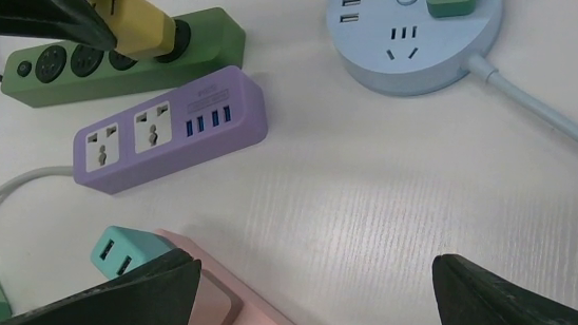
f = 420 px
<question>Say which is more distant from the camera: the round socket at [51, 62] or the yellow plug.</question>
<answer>The round socket.</answer>
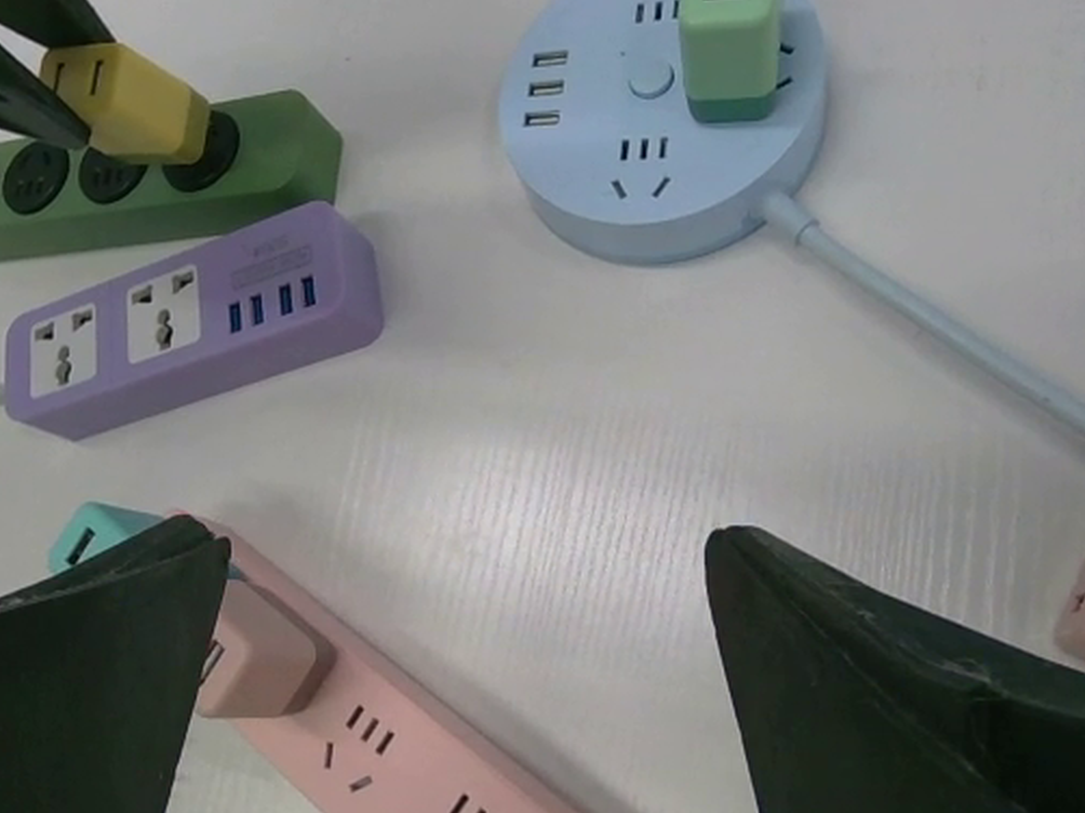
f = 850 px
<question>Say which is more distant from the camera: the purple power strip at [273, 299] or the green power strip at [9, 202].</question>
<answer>The green power strip.</answer>
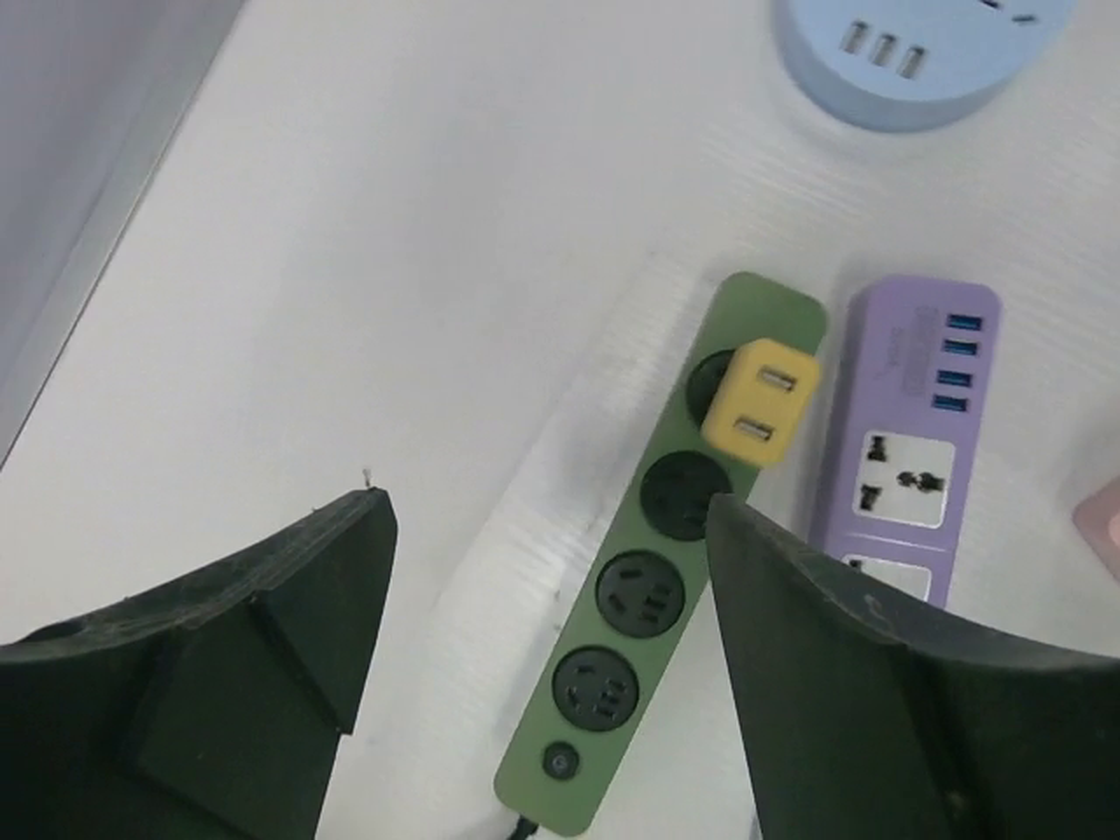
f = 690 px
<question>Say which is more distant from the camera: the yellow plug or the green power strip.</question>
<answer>The green power strip.</answer>
